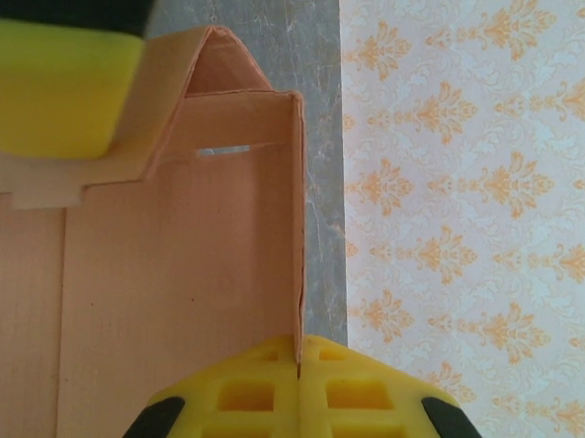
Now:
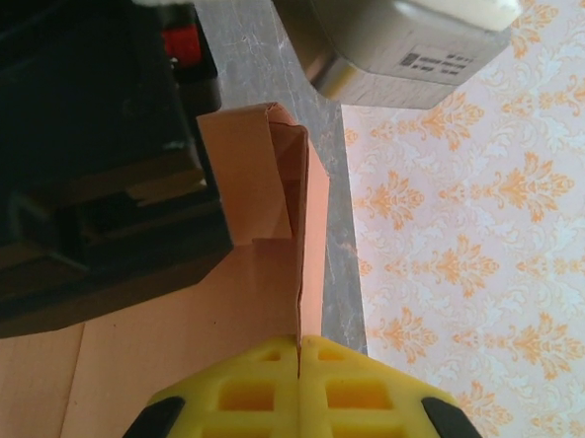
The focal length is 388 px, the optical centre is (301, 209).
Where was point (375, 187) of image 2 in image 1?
[367, 174]
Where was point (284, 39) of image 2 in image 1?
[292, 22]
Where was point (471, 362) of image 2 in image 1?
[443, 344]
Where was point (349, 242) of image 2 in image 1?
[338, 223]
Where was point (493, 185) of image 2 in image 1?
[479, 180]
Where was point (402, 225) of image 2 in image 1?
[390, 212]
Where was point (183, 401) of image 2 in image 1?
on the gripper
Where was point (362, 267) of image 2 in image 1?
[348, 249]
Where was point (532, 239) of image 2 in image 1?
[510, 233]
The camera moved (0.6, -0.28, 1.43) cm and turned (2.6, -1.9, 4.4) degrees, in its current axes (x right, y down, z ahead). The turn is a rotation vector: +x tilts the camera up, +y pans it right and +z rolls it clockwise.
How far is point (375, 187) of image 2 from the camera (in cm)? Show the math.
Same point in image 1: (367, 174)
Lens distortion: small
Without the rotation = (367, 174) rotated by (-2.6, 1.9, -4.4) degrees = (378, 186)
Shift in x = 378 - 375 = 3 px, too small to triangulate
Estimated depth ≈ 40.6 cm
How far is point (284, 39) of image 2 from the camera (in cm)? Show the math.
Same point in image 1: (292, 22)
Lens distortion: small
Without the rotation = (292, 22) rotated by (-2.6, 1.9, -4.4) degrees = (292, 44)
Shift in x = 292 - 284 = 8 px, too small to triangulate
Estimated depth ≈ 30.7 cm
